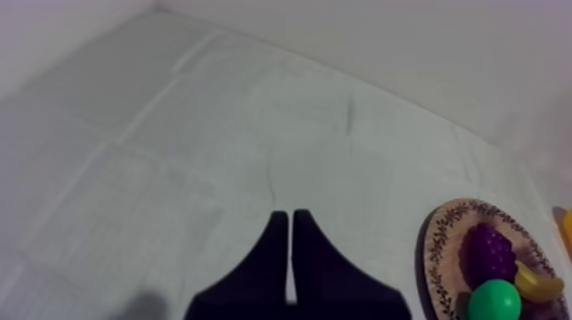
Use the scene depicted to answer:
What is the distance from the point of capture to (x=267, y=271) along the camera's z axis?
0.267 ft

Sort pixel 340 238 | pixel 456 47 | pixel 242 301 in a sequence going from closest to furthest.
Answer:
pixel 242 301 → pixel 340 238 → pixel 456 47

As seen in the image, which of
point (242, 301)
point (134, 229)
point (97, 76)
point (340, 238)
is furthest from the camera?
point (97, 76)

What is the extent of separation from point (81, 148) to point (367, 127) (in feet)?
1.411

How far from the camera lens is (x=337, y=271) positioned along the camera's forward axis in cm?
7.8

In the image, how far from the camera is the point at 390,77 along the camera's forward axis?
2.091ft

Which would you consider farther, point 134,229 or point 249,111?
point 249,111

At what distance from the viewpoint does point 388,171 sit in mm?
465

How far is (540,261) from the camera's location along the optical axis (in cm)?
39.3

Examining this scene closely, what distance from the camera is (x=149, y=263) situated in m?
0.276

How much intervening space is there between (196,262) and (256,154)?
0.562 feet

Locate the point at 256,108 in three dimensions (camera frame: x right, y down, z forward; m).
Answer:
(-0.044, -0.082, 0.492)

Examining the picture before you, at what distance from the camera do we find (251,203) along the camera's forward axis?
0.359m

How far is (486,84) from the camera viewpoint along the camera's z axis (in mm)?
585

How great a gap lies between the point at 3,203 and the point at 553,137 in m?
1.037

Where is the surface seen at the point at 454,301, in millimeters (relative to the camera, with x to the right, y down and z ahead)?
(189, 157, 312)

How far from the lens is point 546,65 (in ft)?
1.680

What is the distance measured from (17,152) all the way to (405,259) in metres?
0.493

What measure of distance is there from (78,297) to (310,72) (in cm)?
53.3

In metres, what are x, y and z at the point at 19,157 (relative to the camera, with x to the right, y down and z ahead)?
(-0.328, -0.006, 0.306)

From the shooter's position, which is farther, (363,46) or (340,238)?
(363,46)

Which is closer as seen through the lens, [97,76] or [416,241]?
[416,241]

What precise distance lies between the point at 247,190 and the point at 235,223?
50 mm
